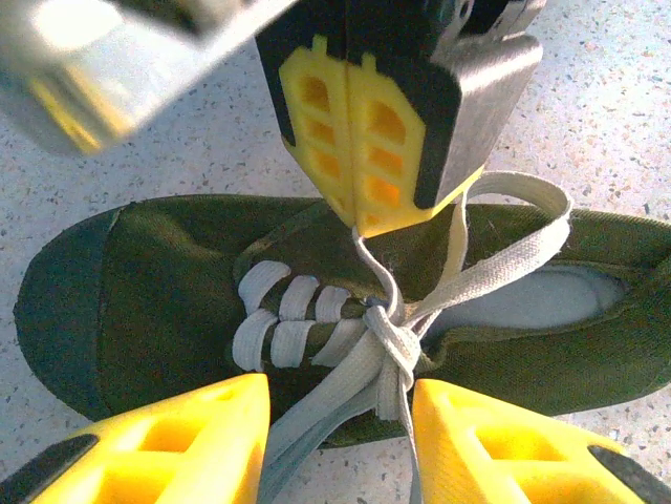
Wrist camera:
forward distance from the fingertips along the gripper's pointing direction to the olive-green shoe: 2.3 inches
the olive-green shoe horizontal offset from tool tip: 3.1 inches to the left
